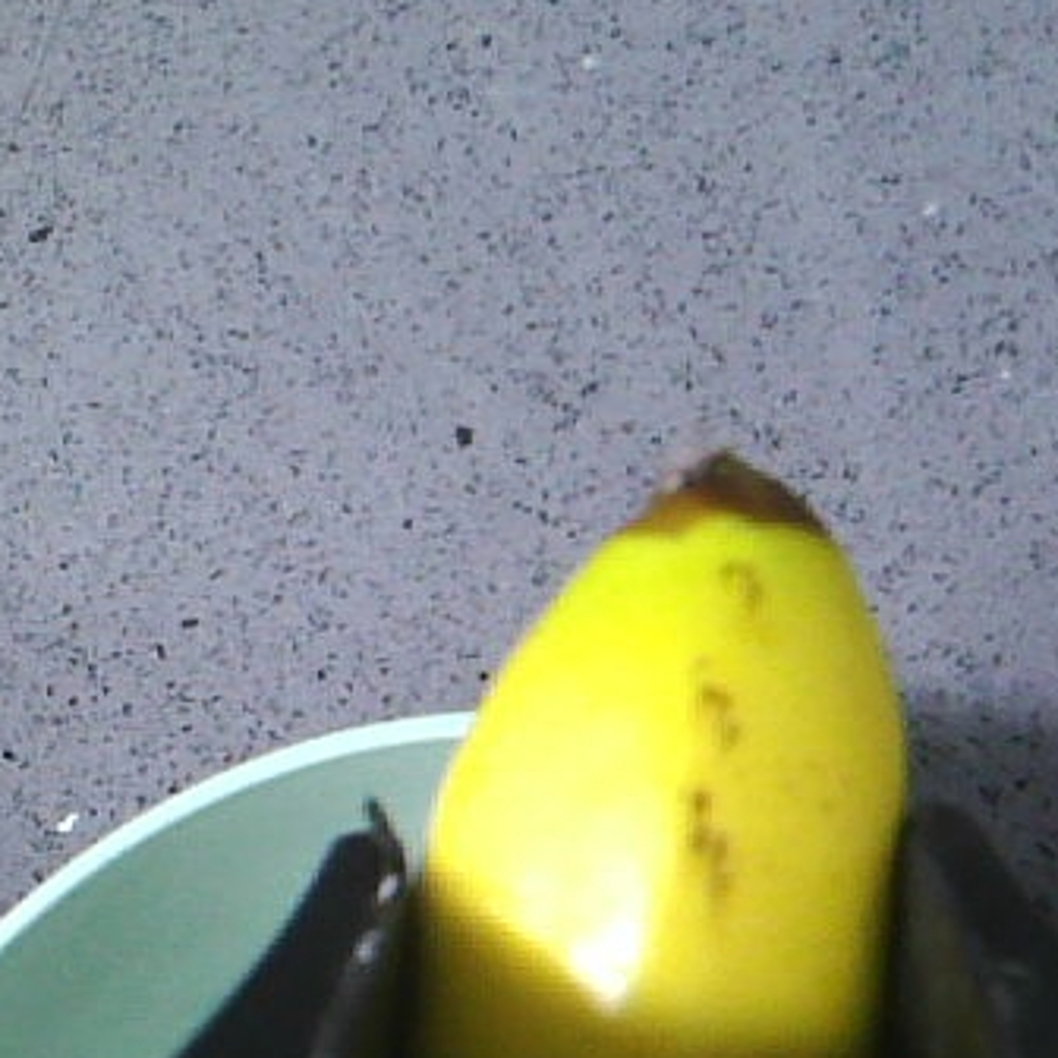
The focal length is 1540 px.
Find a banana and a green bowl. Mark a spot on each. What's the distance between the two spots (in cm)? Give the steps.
Banana: pixel (672, 804), depth: about 9.4 cm
Green bowl: pixel (124, 952), depth: about 21.9 cm
Difference in the image plane: about 8.3 cm
Depth difference = 21.9 - 9.4 = 12.5 cm
Distance = sqrt(difference in the image plane^2 + depth difference^2) = sqrt(8.3^2 + 12.5^2) = 15.0 cm
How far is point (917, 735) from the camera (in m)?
0.282
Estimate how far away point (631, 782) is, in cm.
9.5
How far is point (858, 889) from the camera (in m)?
0.096
